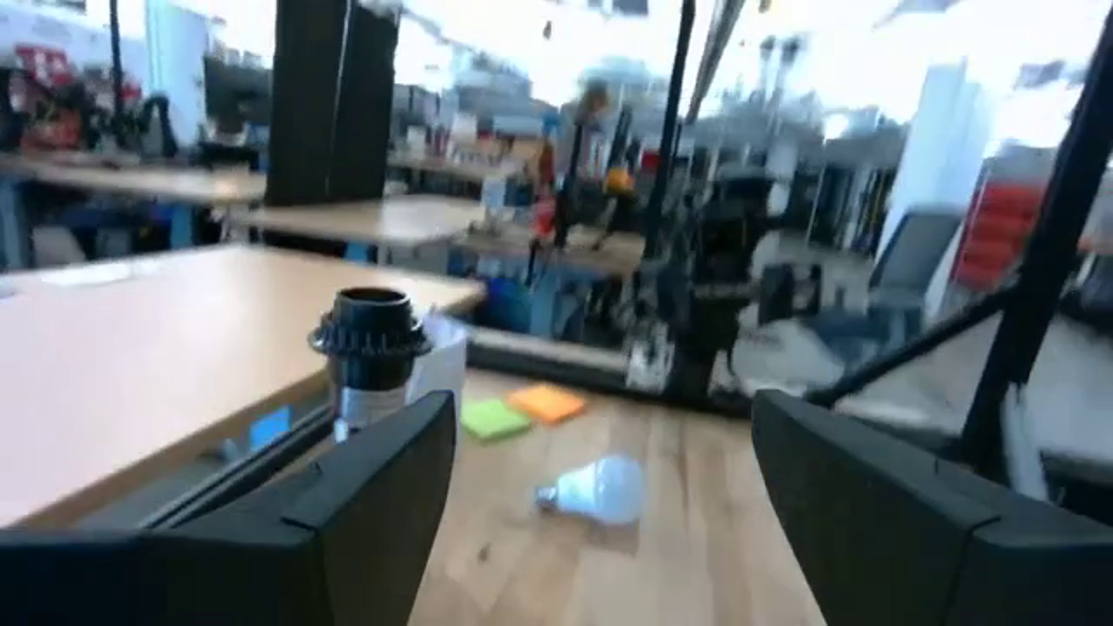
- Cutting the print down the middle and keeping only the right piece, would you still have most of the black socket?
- No.
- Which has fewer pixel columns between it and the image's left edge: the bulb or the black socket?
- The black socket.
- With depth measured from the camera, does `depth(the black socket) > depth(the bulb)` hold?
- No.
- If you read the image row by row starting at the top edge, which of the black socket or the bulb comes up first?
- The black socket.
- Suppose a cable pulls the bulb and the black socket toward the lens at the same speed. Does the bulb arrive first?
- No.
